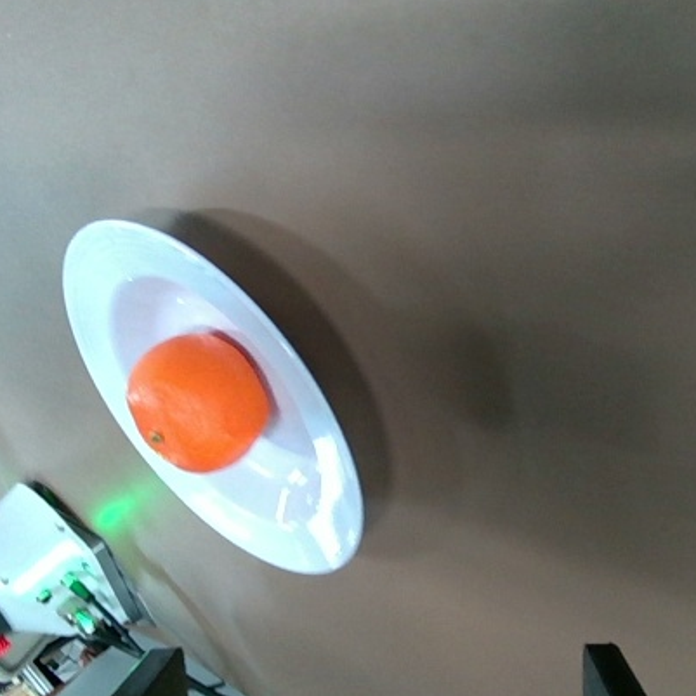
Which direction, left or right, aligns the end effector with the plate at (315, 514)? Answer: left
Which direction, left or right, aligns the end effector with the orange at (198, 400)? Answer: left
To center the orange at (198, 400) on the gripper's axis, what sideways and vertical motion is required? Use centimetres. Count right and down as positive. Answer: [-10.3, -4.5]
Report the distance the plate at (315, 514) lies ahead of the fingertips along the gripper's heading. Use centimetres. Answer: 20.9
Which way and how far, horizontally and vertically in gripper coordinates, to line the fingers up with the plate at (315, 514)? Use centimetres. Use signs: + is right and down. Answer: [-5.2, 2.2]
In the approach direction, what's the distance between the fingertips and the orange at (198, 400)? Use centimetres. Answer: 17.6
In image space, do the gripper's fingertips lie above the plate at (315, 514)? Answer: no
